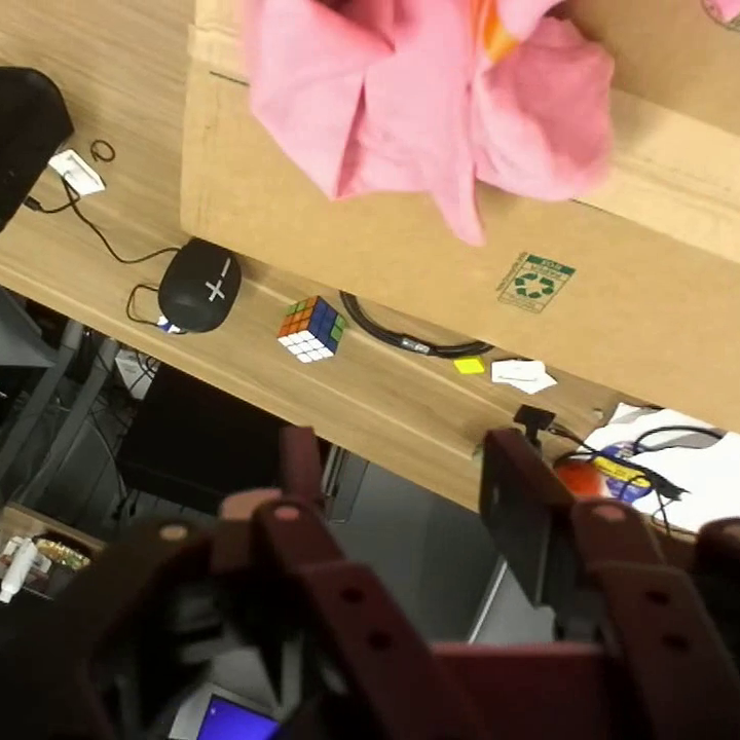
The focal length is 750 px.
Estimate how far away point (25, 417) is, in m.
2.925
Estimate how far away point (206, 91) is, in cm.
41.8
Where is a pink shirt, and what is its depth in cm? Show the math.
Location: (417, 112)
Edge pixels: (260, 122), (611, 122)
Span in pixels = 611 - 260 = 351 px
Actual span ≈ 16.5 cm
Depth = focal length × actual span / span in pixels = 750 × 16.5 / 351 = 35.3 cm
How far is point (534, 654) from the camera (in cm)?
9.6
